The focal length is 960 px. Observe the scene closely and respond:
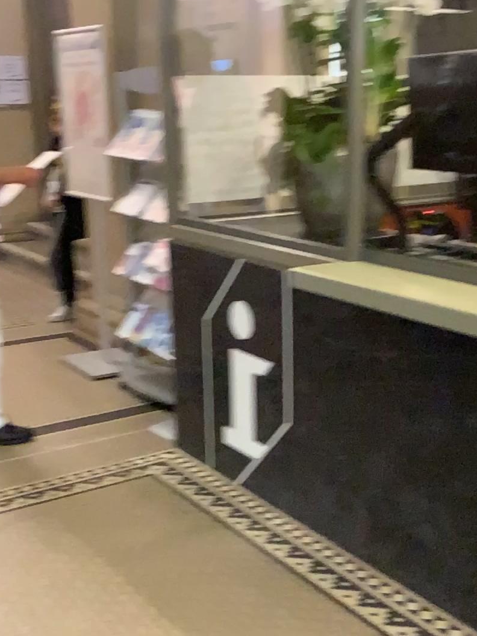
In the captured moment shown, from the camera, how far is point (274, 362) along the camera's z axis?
138 inches

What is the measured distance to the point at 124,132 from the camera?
16.0ft

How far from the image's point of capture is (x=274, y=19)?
449 centimetres

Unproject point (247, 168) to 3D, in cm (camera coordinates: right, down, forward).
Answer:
(4, -61, 397)

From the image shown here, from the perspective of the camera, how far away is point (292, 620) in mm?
2790

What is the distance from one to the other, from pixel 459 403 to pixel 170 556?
1160mm

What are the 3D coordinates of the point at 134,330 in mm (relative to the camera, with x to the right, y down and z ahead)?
(-535, 69, 4974)

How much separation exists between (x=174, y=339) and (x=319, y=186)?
0.98 meters

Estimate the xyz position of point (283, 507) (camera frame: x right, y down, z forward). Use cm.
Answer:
(16, 69, 348)

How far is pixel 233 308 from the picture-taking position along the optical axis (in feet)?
12.0

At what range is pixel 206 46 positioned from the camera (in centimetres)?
464

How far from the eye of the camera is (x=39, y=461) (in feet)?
13.4

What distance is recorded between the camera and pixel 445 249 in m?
3.11

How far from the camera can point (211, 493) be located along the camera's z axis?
146 inches
